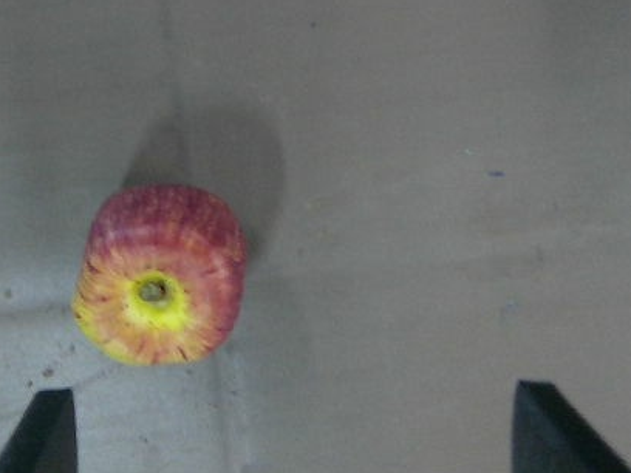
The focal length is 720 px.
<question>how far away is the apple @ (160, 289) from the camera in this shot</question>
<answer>25.7 centimetres</answer>
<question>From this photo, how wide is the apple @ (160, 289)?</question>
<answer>5.8 centimetres</answer>
